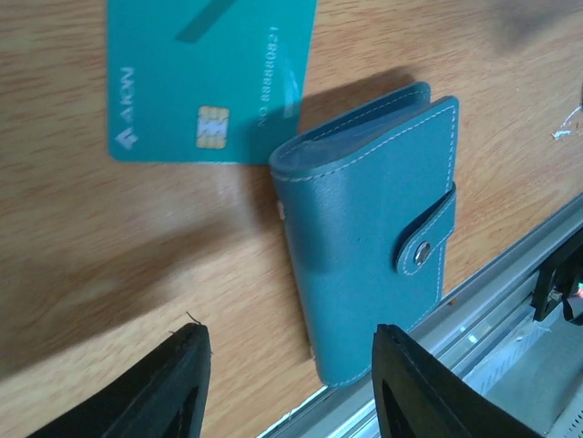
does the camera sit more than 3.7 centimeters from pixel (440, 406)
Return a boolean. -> true
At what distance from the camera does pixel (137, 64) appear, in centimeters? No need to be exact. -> 8 centimeters
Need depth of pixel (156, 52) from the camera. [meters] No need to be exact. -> 0.08 meters
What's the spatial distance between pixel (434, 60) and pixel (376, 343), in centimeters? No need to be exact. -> 11 centimeters
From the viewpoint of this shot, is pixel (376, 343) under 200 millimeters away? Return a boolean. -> true
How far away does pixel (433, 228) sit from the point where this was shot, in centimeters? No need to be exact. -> 14 centimeters
